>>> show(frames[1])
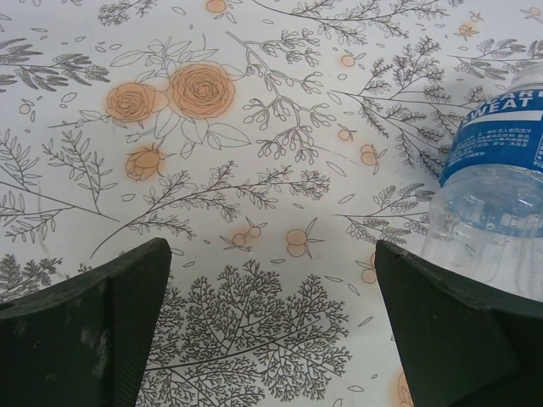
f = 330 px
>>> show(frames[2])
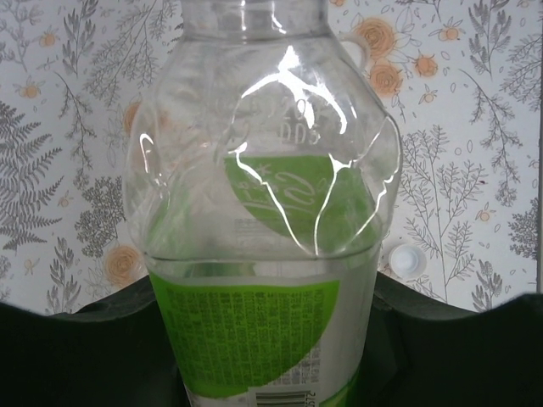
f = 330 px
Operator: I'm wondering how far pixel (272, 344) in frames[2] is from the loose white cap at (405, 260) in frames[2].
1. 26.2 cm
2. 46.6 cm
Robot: 1. 26.2 cm
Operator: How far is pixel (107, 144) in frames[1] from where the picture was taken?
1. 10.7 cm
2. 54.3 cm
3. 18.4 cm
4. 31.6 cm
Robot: 3. 18.4 cm
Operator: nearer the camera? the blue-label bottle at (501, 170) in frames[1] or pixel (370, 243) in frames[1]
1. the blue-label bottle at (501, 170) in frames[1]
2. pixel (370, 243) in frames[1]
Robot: 1. the blue-label bottle at (501, 170) in frames[1]
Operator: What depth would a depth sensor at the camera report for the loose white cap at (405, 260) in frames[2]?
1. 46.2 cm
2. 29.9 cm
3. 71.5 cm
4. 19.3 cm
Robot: 2. 29.9 cm
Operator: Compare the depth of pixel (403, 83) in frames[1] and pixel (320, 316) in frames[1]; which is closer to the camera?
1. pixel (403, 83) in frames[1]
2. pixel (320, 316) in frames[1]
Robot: 2. pixel (320, 316) in frames[1]
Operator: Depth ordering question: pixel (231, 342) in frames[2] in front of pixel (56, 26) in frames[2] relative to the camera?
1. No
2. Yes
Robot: 2. Yes
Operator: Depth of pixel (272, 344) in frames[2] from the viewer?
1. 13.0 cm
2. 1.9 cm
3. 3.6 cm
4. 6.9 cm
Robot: 4. 6.9 cm
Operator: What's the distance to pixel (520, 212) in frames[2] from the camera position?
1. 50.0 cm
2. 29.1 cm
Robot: 2. 29.1 cm
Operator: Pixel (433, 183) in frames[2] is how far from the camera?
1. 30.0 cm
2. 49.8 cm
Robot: 1. 30.0 cm
